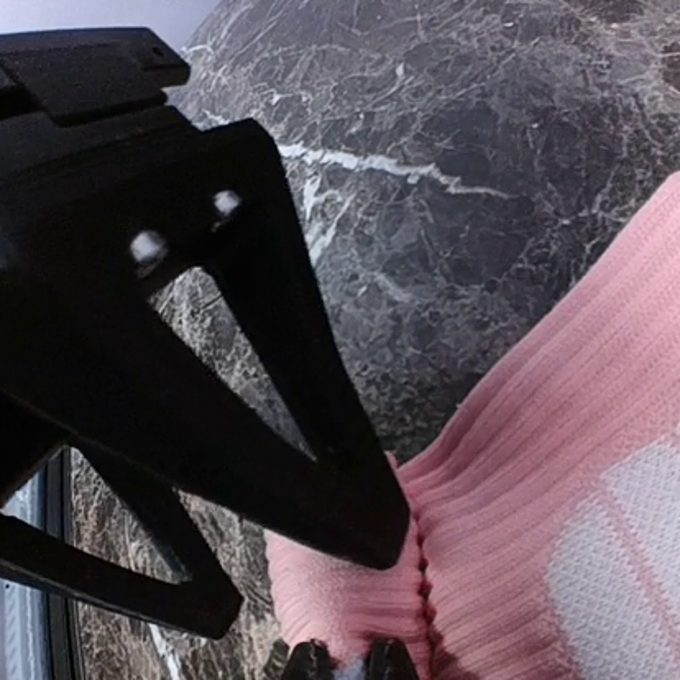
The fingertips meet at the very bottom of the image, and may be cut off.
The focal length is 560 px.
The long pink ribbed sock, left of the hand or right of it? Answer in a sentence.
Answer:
Relative to the gripper, the long pink ribbed sock is on the right.
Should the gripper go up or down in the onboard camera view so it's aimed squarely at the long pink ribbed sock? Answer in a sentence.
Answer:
From the wrist cam's viewpoint, getting the tool on the long pink ribbed sock means going up.
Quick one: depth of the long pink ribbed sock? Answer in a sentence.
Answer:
The picture puts the long pink ribbed sock at a depth of 6.9 centimeters.
